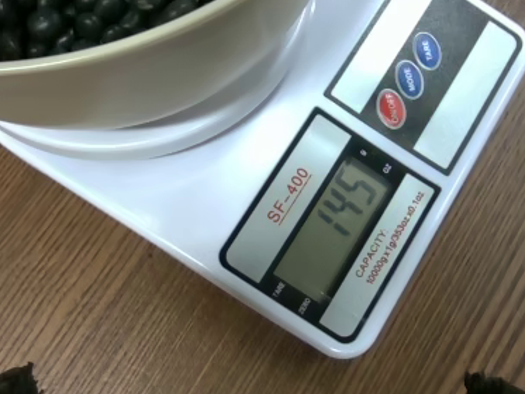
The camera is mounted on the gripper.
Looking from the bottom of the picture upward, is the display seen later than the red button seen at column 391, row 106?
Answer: no
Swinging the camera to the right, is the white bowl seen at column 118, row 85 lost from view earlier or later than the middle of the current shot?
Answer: earlier
